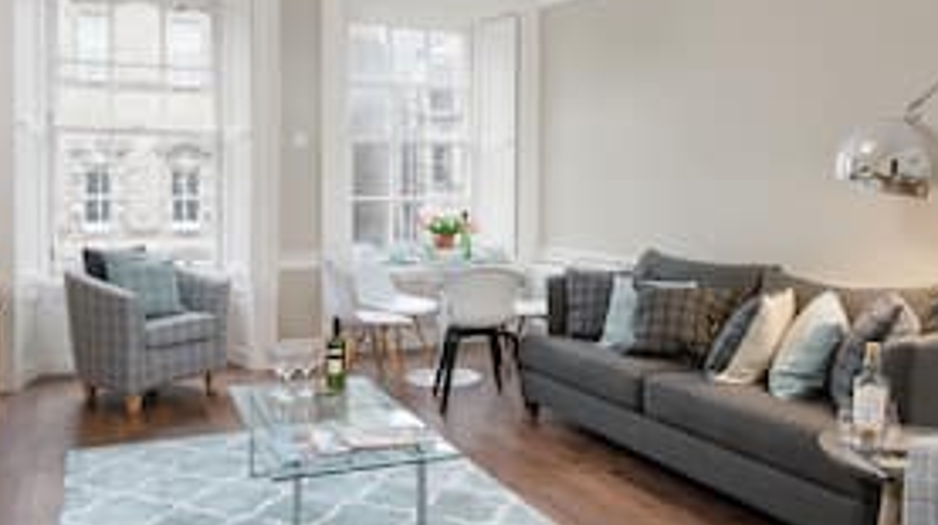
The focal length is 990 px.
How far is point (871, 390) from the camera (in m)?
2.564
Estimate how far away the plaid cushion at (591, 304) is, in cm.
489.5
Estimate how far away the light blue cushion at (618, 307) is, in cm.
459.8
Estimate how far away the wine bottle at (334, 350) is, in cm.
359.0
